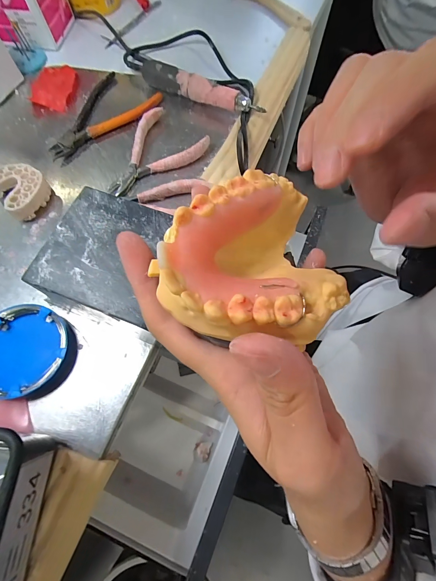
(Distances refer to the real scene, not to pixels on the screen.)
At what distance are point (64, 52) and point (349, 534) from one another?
59.9cm

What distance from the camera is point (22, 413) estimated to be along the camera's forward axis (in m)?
0.235

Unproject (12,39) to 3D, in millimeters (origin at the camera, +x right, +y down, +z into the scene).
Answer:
(-278, -339, 389)

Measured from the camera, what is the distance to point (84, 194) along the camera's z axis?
0.212 m

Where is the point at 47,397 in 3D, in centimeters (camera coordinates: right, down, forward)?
(-14.4, 9.0, 24.2)

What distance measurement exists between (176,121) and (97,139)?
0.321 feet

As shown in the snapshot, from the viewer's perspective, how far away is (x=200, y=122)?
364mm

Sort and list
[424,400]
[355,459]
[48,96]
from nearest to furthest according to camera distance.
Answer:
[355,459] < [424,400] < [48,96]

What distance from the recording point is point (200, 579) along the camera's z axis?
0.270 m

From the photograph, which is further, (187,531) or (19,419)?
(187,531)

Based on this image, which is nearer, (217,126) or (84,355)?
(84,355)

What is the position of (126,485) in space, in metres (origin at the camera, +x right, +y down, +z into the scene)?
(-0.110, 0.234, 0.344)

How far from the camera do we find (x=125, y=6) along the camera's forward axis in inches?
17.86

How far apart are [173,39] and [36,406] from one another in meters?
0.479

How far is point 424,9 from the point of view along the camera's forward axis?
721mm

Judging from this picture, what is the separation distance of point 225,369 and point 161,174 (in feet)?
0.895

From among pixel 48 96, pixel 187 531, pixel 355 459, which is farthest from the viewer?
pixel 48 96

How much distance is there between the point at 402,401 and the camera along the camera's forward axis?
25.3cm

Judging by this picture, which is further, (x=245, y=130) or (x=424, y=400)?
(x=245, y=130)

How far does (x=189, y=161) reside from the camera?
32.5cm

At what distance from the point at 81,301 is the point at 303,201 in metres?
0.145

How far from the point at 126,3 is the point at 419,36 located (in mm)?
773

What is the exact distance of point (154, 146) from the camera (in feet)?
1.126
